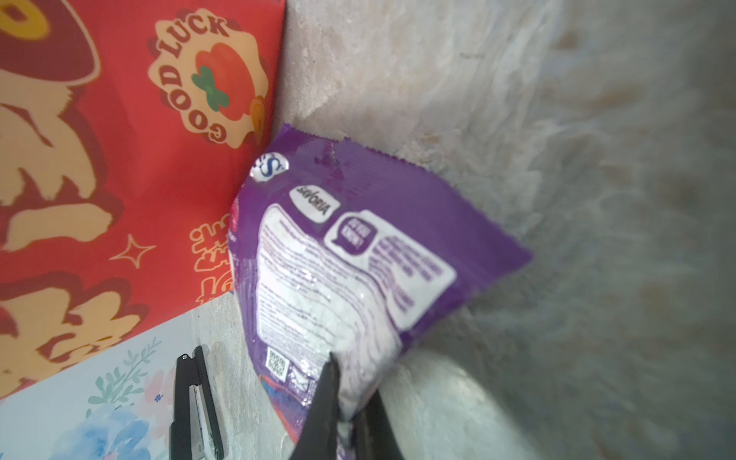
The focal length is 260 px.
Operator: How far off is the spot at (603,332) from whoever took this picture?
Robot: 6.3 cm
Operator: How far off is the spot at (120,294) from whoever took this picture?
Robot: 11.0 cm
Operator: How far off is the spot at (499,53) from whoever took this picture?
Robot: 7.4 cm
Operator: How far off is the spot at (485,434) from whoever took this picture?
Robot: 8.8 cm
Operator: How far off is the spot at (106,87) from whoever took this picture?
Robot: 9.7 cm
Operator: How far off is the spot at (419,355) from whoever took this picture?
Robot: 10.4 cm
